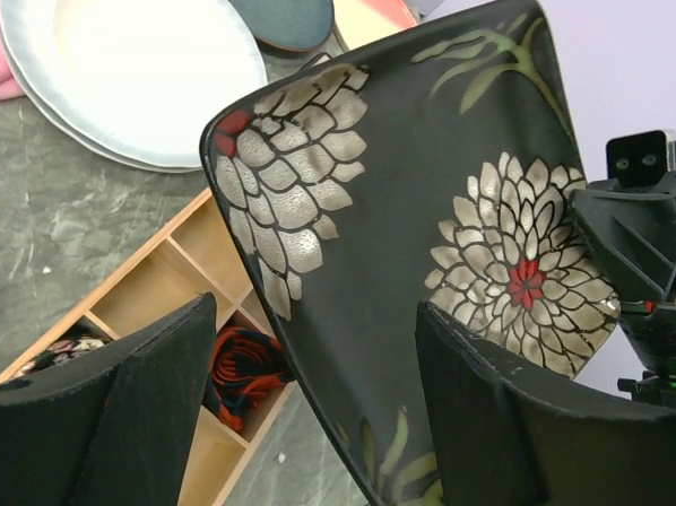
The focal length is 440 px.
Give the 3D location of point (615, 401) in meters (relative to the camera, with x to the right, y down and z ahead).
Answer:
(0.043, 0.023, 0.068)

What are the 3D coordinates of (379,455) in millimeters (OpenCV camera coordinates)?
(17, 82, 178)

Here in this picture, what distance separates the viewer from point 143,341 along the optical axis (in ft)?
0.330

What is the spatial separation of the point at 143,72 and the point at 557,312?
0.373 meters

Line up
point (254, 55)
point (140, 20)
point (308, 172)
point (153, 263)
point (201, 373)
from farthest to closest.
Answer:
point (254, 55) → point (140, 20) → point (153, 263) → point (308, 172) → point (201, 373)

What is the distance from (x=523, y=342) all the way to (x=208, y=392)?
8.02 inches

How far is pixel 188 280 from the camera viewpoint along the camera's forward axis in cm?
35.3

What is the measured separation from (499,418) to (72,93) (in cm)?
35.3

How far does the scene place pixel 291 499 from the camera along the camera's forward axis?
1.261 feet

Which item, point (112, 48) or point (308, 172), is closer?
point (308, 172)

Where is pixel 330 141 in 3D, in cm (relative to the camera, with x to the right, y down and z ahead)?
(-0.3, -4.2, 16.7)

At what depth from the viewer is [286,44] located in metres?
0.512

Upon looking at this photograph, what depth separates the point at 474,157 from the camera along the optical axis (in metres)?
0.214

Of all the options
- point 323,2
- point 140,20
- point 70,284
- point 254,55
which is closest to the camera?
point 70,284

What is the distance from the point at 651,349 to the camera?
31.3cm

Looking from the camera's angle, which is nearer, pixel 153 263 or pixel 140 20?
pixel 153 263

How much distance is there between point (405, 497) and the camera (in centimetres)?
18.2

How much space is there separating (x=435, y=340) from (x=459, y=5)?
2.649 feet

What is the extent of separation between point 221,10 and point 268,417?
1.206ft

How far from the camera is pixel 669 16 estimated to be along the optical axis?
1.797 feet

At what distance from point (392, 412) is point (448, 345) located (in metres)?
0.091

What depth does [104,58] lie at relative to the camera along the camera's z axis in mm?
360

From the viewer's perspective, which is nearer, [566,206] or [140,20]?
[566,206]
